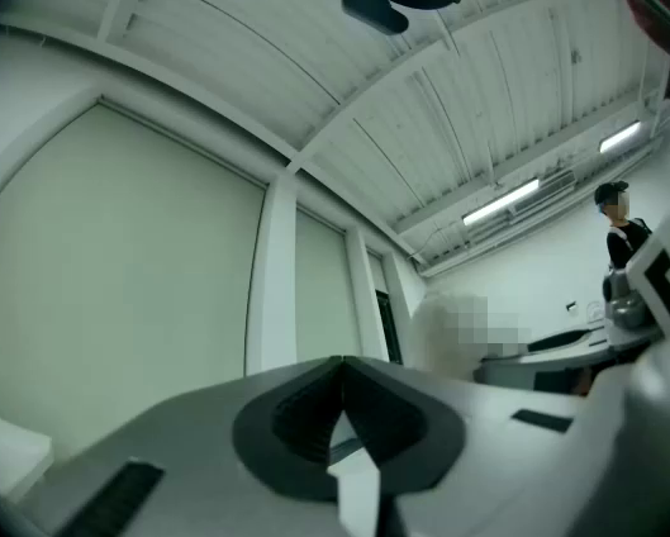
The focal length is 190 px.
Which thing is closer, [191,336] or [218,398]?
[218,398]

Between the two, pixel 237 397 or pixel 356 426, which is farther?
pixel 356 426

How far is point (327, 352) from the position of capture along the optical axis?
1.261m

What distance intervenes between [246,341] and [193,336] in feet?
0.866

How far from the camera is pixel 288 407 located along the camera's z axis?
0.063 meters

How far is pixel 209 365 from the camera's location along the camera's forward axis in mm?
732

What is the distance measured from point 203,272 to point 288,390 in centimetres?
105.7

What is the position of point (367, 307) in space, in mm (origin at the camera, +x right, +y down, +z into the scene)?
(293, 347, 1670)

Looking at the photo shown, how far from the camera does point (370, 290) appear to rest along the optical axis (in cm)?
171.7

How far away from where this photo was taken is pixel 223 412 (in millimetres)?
50

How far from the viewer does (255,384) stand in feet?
0.230

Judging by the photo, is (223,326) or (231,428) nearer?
(231,428)

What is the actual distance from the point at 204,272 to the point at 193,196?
0.497 meters

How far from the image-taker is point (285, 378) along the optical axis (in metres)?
0.077

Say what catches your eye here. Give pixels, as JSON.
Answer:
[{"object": "person", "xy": [622, 237]}]

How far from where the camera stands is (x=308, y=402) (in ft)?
0.242

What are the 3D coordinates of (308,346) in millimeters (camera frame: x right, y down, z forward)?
(-173, 501, 1176)

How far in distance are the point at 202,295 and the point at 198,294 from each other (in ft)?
0.064
